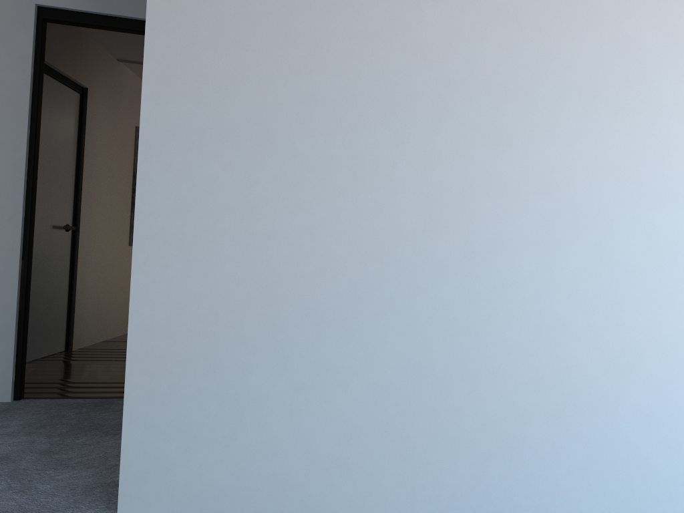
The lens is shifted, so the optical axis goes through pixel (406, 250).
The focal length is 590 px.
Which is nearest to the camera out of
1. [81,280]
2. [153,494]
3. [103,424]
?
[153,494]

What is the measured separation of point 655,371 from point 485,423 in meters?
0.60

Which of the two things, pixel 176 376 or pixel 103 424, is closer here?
pixel 176 376

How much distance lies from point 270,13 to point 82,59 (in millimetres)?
3482

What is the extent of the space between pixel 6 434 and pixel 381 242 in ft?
6.37

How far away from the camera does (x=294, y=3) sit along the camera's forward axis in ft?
6.20

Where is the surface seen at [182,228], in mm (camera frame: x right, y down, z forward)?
(-704, -71, 1847)

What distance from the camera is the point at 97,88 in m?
4.85

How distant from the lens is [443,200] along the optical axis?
1.92 meters

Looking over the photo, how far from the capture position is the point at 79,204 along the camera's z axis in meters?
4.67

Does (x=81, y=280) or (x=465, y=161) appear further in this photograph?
(x=81, y=280)

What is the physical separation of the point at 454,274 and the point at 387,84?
2.15 feet

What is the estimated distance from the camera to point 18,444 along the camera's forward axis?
241 centimetres

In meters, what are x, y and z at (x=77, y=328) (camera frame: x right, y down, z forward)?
(-2.64, 0.63, 4.71)

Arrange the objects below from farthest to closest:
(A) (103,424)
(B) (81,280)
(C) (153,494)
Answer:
1. (B) (81,280)
2. (A) (103,424)
3. (C) (153,494)

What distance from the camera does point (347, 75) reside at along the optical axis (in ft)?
6.24

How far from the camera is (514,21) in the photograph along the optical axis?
6.41 ft

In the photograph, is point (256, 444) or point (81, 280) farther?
point (81, 280)

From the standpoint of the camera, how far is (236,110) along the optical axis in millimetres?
1868

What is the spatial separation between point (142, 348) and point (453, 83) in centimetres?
130

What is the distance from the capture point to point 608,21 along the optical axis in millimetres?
1983

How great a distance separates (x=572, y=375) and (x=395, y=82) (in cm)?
113

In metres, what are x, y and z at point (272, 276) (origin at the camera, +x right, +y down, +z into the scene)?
(-0.43, 0.08, 1.87)
